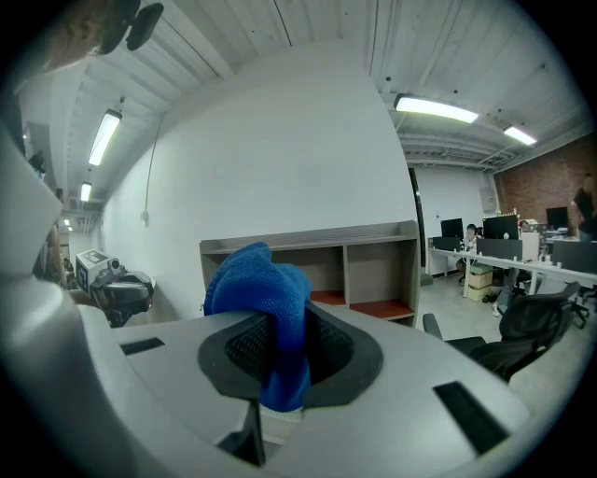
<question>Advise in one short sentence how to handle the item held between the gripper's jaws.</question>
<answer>Keep the jaws closed firmly on the soft fabric while moving it, and open them only once it is over where it should go.</answer>
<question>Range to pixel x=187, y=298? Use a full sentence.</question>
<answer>In this image, the depth of pixel x=187, y=298 is roughly 31.1 inches.</answer>
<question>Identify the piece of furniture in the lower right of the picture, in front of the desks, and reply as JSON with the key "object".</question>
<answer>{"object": "black office chair"}</answer>
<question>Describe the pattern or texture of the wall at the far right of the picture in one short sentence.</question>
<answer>The far-right wall has a reddish-brown brick pattern.</answer>
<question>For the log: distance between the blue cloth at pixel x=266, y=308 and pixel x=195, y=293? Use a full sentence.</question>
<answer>Measured point to point, the blue cloth at pixel x=266, y=308 and pixel x=195, y=293 are 39.3 inches apart.</answer>
